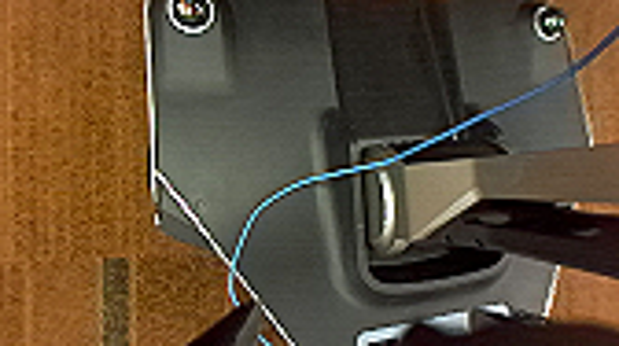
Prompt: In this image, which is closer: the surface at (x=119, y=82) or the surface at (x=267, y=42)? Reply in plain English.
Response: In this photo, of the surface at (x=119, y=82) and the surface at (x=267, y=42), the one closer to the camera is the surface at (x=267, y=42).

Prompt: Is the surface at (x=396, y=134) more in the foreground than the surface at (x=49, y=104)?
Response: Yes.

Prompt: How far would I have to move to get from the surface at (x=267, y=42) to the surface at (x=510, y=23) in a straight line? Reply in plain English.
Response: The Euclidean distance from the surface at (x=267, y=42) to the surface at (x=510, y=23) measures 385 mm.

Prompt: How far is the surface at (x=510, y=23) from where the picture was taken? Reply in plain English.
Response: The surface at (x=510, y=23) is at a depth of 520 mm.

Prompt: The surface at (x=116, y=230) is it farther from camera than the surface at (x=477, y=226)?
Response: Yes.

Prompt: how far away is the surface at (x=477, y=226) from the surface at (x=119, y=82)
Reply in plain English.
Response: From the surface at (x=119, y=82) to the surface at (x=477, y=226) it is 652 mm.

